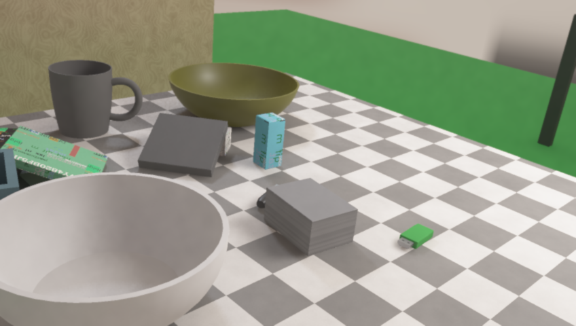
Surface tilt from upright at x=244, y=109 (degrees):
25
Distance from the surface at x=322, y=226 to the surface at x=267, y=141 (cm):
19.0
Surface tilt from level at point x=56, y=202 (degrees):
78
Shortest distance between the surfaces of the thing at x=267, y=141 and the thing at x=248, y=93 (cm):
6.4
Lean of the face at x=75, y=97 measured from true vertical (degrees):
3
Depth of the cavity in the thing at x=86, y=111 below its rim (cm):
8.5
